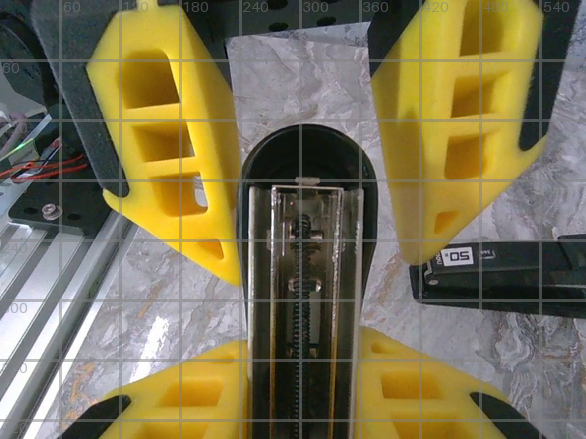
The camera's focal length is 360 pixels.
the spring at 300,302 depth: 68 millimeters
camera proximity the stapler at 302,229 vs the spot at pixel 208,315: the stapler at 302,229
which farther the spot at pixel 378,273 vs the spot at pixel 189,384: the spot at pixel 378,273
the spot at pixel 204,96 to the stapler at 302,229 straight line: 33 millimeters
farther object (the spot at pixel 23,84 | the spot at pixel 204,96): the spot at pixel 23,84
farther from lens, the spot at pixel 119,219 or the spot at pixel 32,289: the spot at pixel 119,219
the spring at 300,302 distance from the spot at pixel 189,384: 28 millimeters
